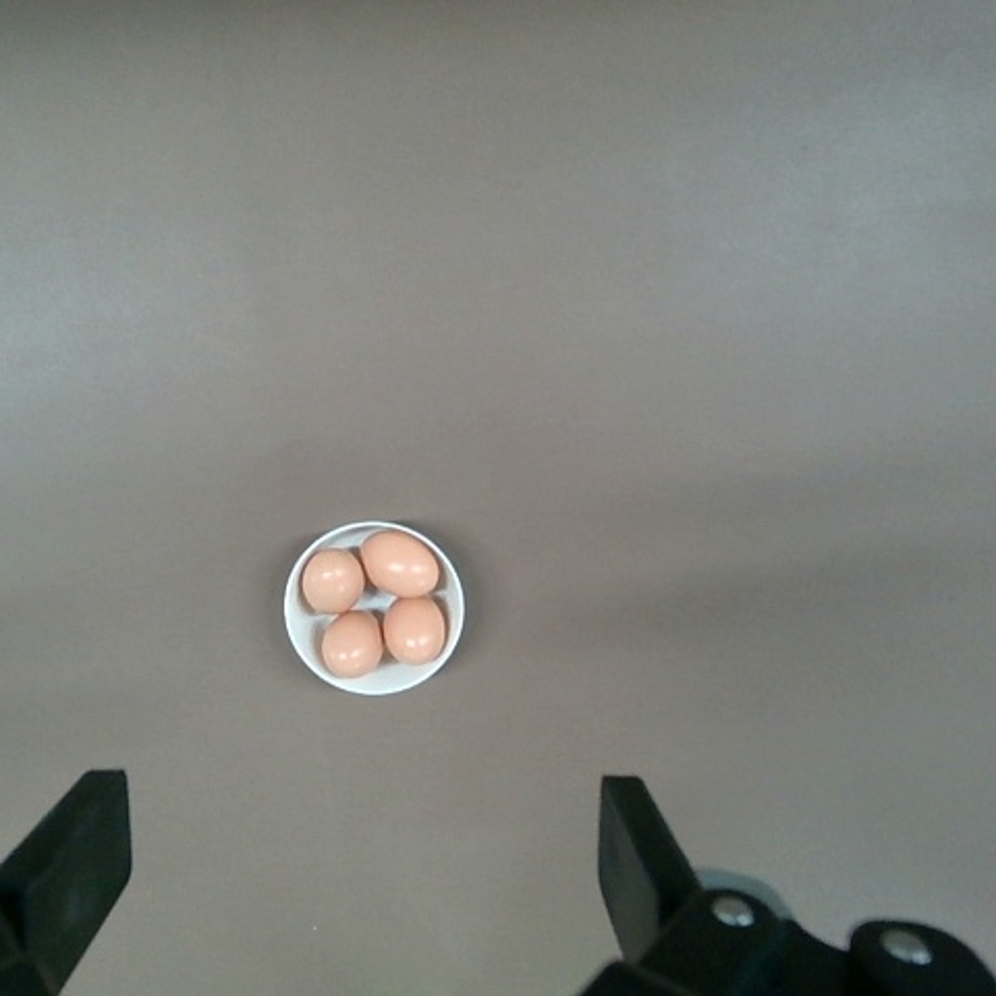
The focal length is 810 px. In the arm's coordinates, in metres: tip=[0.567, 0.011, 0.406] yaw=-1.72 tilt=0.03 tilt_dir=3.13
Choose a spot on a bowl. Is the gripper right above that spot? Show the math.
Bowl: pixel (306, 623)
Where the gripper would land: (401, 503)
Error right in the image ≈ -0.065 m
Error up in the image ≈ -0.077 m
Image right, in the arm's axes = (cos(yaw), sin(yaw)) = (cos(-1.72), sin(-1.72)) = (-0.149, -0.989)
Image up, in the arm's axes = (-sin(yaw), cos(yaw)) = (0.989, -0.149)
Move = error right · image right + error up · image up = -0.065 · (-0.149, -0.989) + (-0.077) · (0.989, -0.149) = (-0.066, 0.076) m
Goal = tip + move = (0.567, 0.011) + (-0.066, 0.076) = (0.501, 0.087) m
Distance to move = √((-0.066)² + 0.076²) = 0.101 m
Lined up (within 0.02 m)? 0.101 ≥ 0.02, so no
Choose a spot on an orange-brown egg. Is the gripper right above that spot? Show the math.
Orange-brown egg: pixel (351, 642)
Where the gripper would land: (401, 503)
Error right in the image ≈ -0.033 m
Error up in the image ≈ -0.083 m
Image right, in the arm's axes = (cos(yaw), sin(yaw)) = (cos(-1.72), sin(-1.72)) = (-0.149, -0.989)
Image up, in the arm's axes = (-sin(yaw), cos(yaw)) = (0.989, -0.149)
Move = error right · image right + error up · image up = -0.033 · (-0.149, -0.989) + (-0.083) · (0.989, -0.149) = (-0.077, 0.045) m
Goal = tip + move = (0.567, 0.011) + (-0.077, 0.045) = (0.490, 0.056) m
Distance to move = √((-0.077)² + 0.045²) = 0.089 m
Lined up (within 0.02 m)? 0.089 ≥ 0.02, so no
